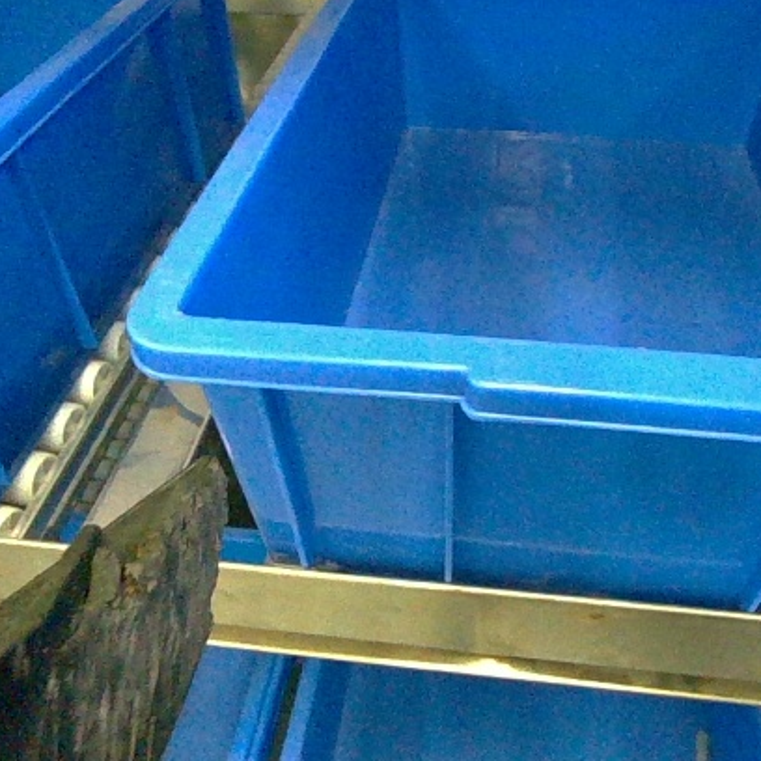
Distance from the fingertips to the box @ column 497, row 379: 12 centimeters.
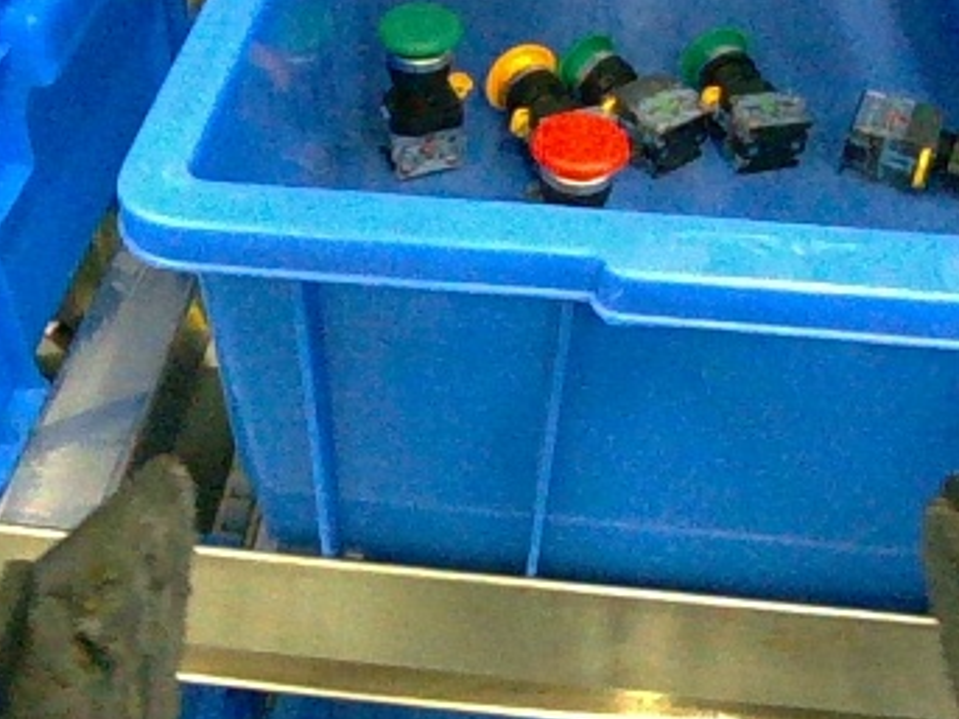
Distance from the fingertips to the steel bar @ column 532, row 616: 26 centimeters.
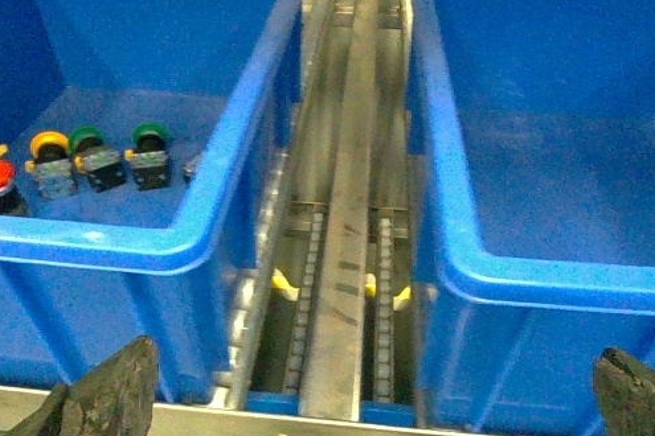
Distance from the fingertips to the roller rail @ column 349, row 246: 38 centimeters.
